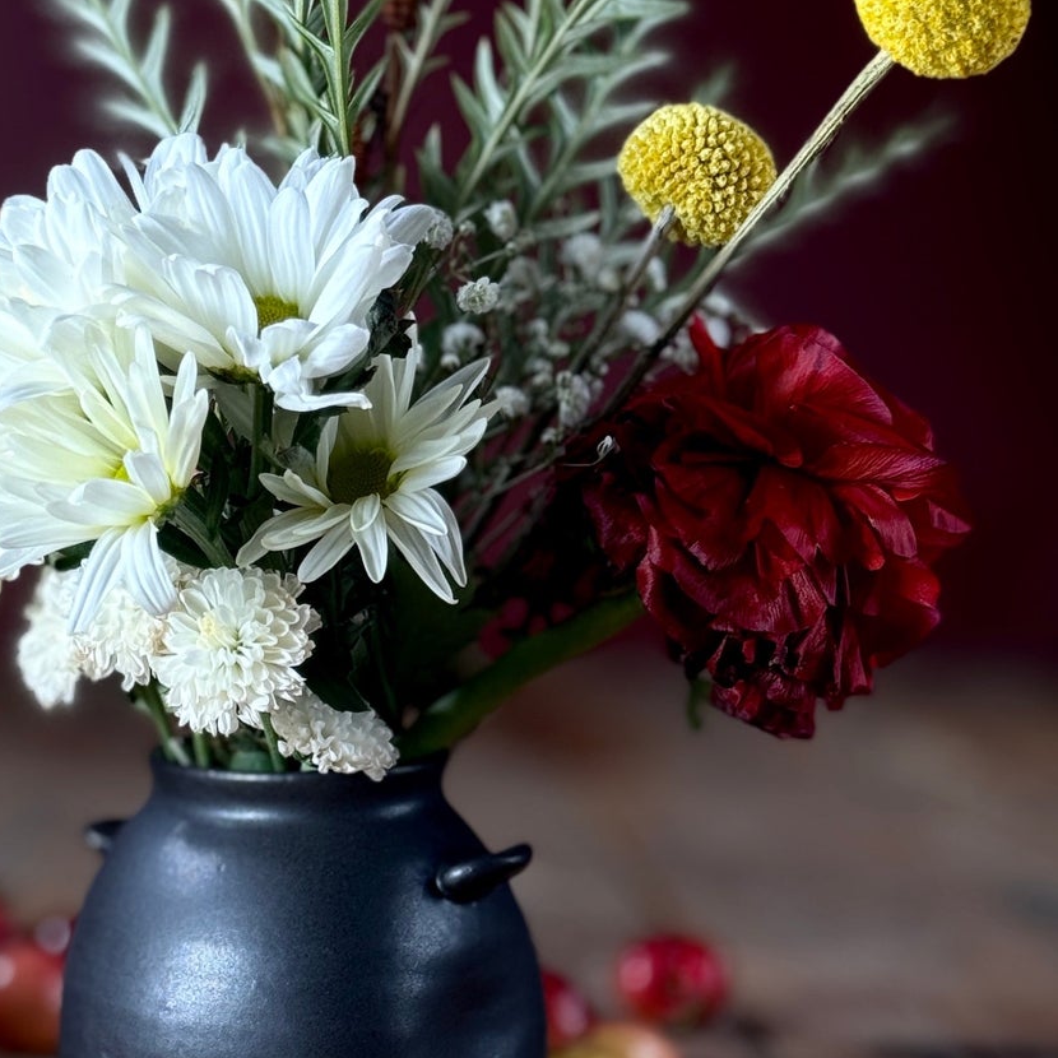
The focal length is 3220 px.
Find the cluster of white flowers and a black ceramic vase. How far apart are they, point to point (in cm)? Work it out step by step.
Cluster of white flowers: at (137, 412), depth ≈ 47.6 cm
Black ceramic vase: at (293, 985), depth ≈ 51.5 cm
Offset across the image ≈ 9.3 cm
Depth offset = 51.5 - 47.6 = 3.9 cm
Total distance = sqrt(offset across the image^2 + depth offset^2) = sqrt(9.3^2 + 3.9^2) = 10.1 cm
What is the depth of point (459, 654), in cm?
54.5
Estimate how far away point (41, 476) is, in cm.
48.6
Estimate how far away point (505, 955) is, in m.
0.536
